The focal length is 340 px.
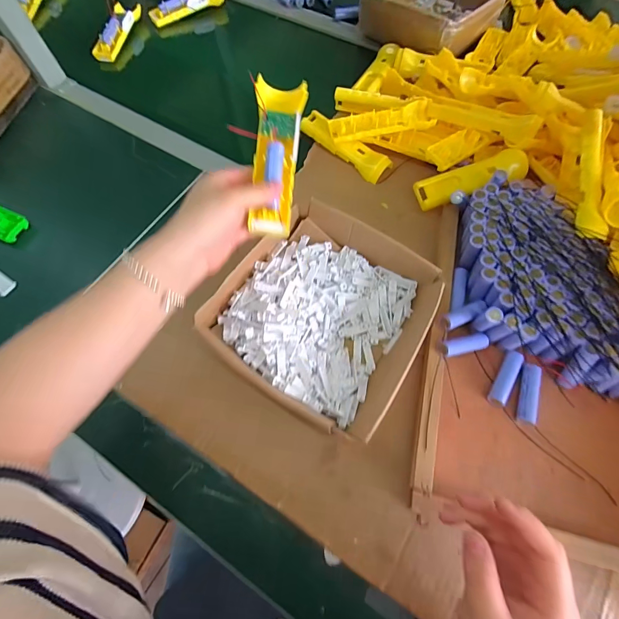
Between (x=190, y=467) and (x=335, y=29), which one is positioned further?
(x=335, y=29)

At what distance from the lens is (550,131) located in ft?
1.57

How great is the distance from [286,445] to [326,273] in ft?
0.70

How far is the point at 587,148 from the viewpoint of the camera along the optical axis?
411mm

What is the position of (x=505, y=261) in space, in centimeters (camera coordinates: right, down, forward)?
(22.4, -5.5, 38.8)

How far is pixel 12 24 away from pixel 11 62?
5.8cm

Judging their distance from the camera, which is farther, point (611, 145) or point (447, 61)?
point (447, 61)

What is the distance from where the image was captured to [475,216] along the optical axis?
0.42m

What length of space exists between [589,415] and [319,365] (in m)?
0.30

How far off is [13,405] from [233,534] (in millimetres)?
248

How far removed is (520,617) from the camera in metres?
0.22

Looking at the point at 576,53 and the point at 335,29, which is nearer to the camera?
the point at 576,53

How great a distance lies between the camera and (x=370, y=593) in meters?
0.34

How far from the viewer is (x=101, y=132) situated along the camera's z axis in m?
0.68

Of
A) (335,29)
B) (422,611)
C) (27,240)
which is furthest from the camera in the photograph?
(335,29)

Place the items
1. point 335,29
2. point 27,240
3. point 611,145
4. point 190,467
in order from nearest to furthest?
1. point 190,467
2. point 611,145
3. point 27,240
4. point 335,29

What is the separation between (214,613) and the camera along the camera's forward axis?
0.42 metres

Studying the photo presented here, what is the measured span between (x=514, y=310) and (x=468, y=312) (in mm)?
51

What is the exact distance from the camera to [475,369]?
407 millimetres

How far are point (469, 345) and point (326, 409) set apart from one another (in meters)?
0.19

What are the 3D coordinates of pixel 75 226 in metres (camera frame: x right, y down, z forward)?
(-0.497, -0.177, 0.724)

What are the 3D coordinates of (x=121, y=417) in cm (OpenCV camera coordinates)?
(-22.6, 13.0, 41.0)

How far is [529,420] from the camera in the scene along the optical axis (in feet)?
1.21
